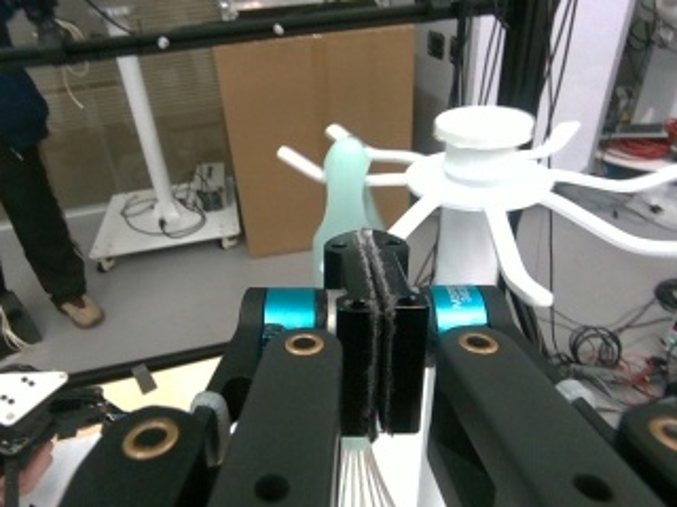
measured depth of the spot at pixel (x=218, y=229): 207 centimetres
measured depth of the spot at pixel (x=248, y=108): 166 centimetres
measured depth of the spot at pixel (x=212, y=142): 239 centimetres
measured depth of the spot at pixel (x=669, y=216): 209 centimetres
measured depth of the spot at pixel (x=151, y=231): 208 centimetres
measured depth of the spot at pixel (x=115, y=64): 213 centimetres
